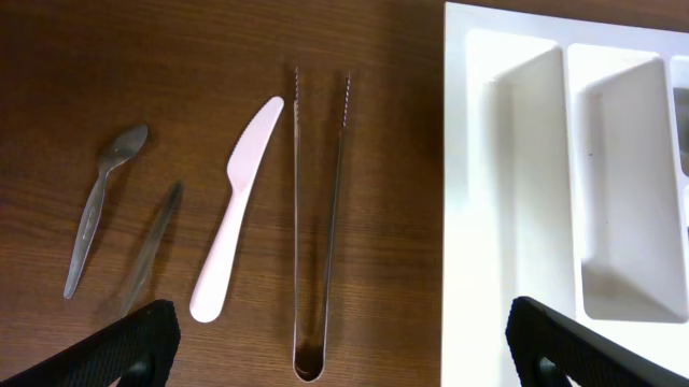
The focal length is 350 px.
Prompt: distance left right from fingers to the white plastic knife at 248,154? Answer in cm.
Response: Centering the tool tip on the white plastic knife at 248,154 calls for a sideways translation of 7.3 cm to the left.

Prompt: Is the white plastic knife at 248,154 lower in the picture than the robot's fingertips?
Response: No.

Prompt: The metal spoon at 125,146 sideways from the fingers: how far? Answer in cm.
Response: The side-to-side move that centers the gripper on the metal spoon at 125,146 is 16.1 cm to the left.

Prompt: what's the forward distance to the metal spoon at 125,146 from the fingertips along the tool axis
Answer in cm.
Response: Measured along the approach axis, the fingertips are short of the metal spoon at 125,146 by 17.4 cm.

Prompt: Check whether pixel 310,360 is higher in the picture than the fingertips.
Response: No.

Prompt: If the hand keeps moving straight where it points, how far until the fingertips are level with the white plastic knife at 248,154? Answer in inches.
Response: The gripper's remaining advance to be level with the white plastic knife at 248,154 is 7.0 in.

